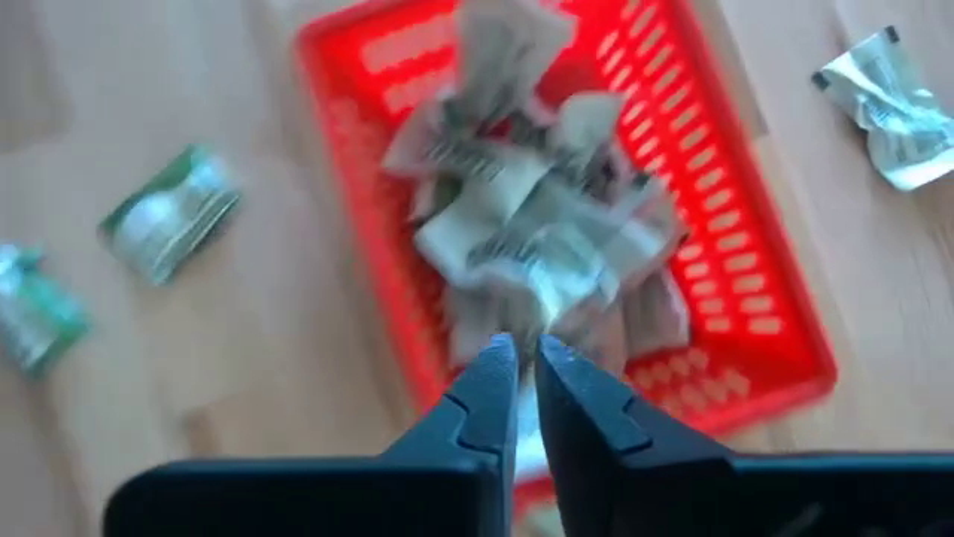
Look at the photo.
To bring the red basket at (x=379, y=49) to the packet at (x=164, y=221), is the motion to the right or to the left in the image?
left
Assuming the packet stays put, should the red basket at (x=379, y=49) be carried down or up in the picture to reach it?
down
